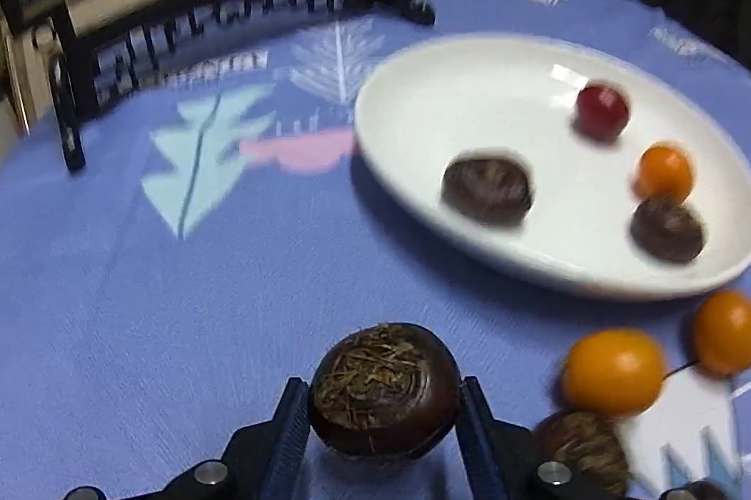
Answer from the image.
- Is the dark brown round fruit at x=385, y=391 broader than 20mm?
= Yes
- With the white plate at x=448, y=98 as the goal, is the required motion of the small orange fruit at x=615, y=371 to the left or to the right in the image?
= left
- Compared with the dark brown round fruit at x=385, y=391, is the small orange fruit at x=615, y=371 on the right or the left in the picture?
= right
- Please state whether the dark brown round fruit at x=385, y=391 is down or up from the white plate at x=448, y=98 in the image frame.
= down
